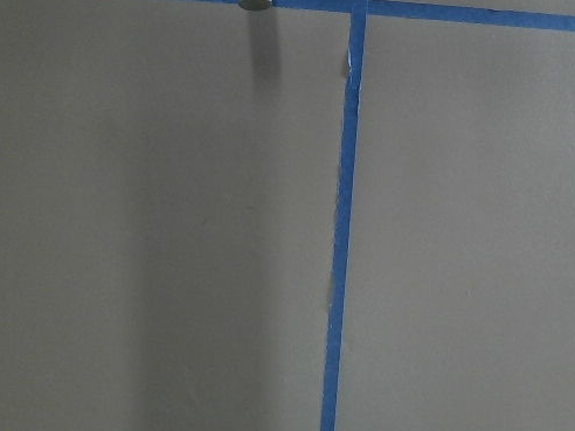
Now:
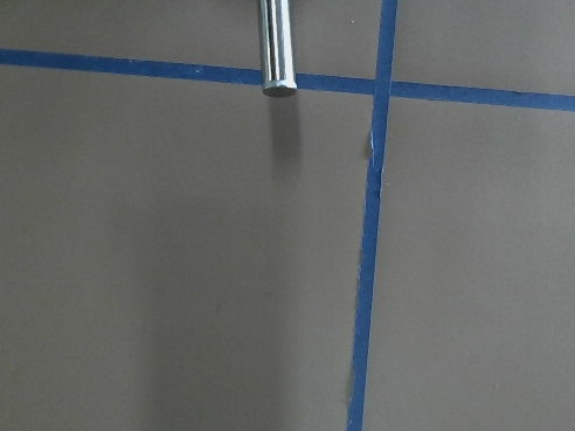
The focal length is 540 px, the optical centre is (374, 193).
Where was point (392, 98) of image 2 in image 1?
[369, 16]
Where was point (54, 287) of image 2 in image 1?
[47, 201]
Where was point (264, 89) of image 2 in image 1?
[240, 1]
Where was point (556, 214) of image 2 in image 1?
[528, 130]
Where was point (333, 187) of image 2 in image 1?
[312, 104]
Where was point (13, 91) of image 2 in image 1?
out of view
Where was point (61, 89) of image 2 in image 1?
[44, 8]
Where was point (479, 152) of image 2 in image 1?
[454, 70]
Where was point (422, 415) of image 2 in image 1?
[398, 320]
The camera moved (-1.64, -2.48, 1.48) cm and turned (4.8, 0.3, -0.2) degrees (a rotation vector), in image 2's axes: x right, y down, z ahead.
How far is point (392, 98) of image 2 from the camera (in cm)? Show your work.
Same point in image 1: (369, 16)
Lens distortion: small
Corrected for the turn = (369, 16) rotated by (-4.8, -0.3, 0.2) degrees = (367, 65)
Parallax in y = 65 - 98 = -33 px
Pixels from centre = 65 - 193 = -128 px
Depth = (focal length × move down - pixels from centre × move ahead) / parallax = (540 × (-2.48) - (-128) × 1.48) / (-33) = (-1339.2 - (-189.44)) / (-33) = -1149.76 / (-33) = 34.8 cm
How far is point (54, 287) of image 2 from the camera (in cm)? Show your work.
Same point in image 1: (47, 201)
Lens distortion: small
Corrected for the turn = (47, 201) rotated by (-4.8, -0.3, 0.2) degrees = (41, 245)
Parallax in y = 245 - 287 = -42 px
Pixels from centre = 245 - 193 = 52 px
Depth = (focal length × move down - pixels from centre × move ahead) / parallax = (540 × (-2.48) - 52 × 1.48) / (-42) = (-1339.2 - 76.96) / (-42) = -1416.16 / (-42) = 33.7 cm
